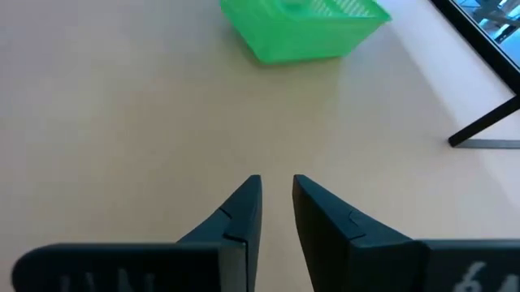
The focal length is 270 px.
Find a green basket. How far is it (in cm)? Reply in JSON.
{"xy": [291, 29], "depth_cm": 20.7}
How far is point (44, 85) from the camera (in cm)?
18.1
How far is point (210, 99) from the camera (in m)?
0.21
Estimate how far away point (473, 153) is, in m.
0.27
